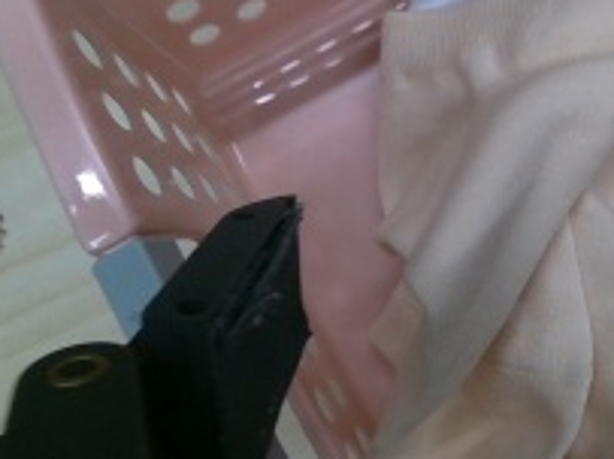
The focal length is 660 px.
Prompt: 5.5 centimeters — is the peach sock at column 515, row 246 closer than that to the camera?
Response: No.

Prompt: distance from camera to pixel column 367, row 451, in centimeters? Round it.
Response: About 17 centimeters from the camera.

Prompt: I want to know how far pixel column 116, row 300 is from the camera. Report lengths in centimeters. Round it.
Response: About 13 centimeters.

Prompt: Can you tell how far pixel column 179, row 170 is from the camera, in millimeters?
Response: 161 millimeters.

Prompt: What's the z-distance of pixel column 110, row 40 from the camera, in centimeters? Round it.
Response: Roughly 16 centimeters from the viewpoint.

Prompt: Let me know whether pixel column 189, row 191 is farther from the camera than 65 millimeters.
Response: Yes.

